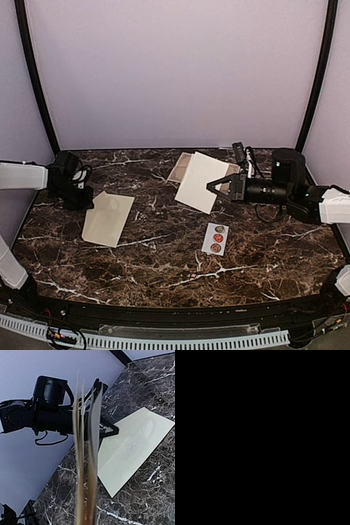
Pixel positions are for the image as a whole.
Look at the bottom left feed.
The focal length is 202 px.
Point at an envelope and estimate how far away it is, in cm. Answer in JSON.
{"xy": [128, 449], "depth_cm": 48.7}
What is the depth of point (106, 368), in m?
0.793
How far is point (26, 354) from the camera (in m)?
0.655
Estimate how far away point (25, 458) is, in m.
0.740
